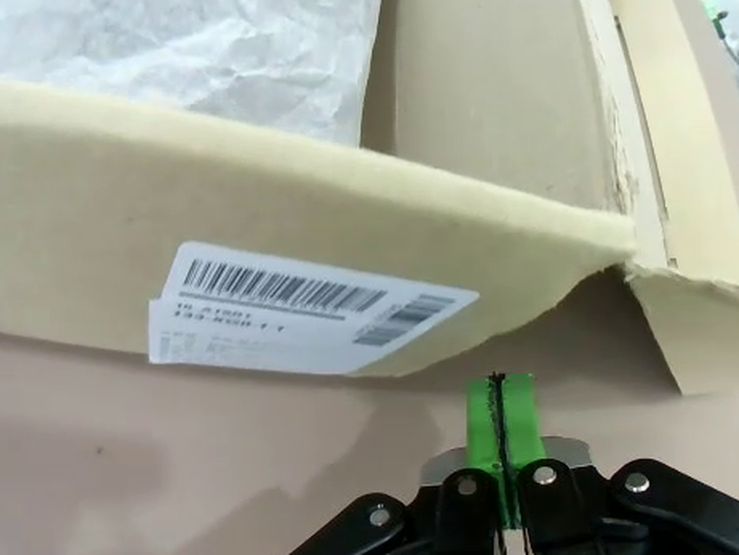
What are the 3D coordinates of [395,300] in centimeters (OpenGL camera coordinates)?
(0.4, -0.4, -9.4)

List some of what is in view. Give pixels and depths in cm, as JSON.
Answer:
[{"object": "barcode label", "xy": [306, 302], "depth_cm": 9.5}]

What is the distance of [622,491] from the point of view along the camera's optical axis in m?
0.09

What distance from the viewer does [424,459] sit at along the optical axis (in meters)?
0.18

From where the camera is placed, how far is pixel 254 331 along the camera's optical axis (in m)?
0.11

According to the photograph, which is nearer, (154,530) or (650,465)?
(650,465)

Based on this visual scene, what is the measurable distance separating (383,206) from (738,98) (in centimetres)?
46.7

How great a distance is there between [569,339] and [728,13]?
67.5 cm

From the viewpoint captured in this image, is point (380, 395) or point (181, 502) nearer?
point (181, 502)

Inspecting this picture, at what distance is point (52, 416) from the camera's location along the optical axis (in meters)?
0.14

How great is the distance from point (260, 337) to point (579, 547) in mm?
69

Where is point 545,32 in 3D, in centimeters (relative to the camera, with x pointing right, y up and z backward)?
(3.7, 5.2, -11.2)

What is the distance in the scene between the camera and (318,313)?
0.326 ft

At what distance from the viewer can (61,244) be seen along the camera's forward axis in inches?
3.05

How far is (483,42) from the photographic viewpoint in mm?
134

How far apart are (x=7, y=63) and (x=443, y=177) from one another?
95 mm

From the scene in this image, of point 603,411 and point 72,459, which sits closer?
point 72,459

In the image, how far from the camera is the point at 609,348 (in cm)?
23.7
